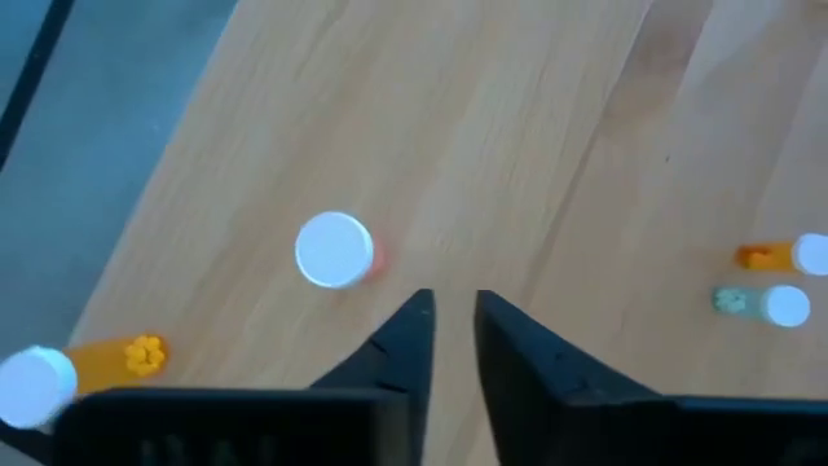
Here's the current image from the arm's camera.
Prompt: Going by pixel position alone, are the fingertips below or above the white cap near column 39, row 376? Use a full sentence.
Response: The fingertips appear above the white cap near column 39, row 376 in the 2D image.

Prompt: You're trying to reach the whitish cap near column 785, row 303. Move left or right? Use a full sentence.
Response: To line up with the whitish cap near column 785, row 303, the gripper must shift right.

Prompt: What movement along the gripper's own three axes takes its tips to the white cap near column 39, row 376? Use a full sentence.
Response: Relative to the gripper's fingertips, the white cap near column 39, row 376 is positioned 14.4 centimeters to the left, 4.1 centimeters down and 2.4 centimeters forward.

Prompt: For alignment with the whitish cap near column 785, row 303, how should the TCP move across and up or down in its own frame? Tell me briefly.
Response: Go 23.5 centimeters to the right and 8.1 centimeters down.

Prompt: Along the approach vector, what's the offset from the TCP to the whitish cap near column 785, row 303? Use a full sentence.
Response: Projected onto the approach axis, the distance from the fingertips to the whitish cap near column 785, row 303 comes to 14.9 centimeters.

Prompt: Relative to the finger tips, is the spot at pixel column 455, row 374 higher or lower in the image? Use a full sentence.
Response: The spot at pixel column 455, row 374 is lower in the image.

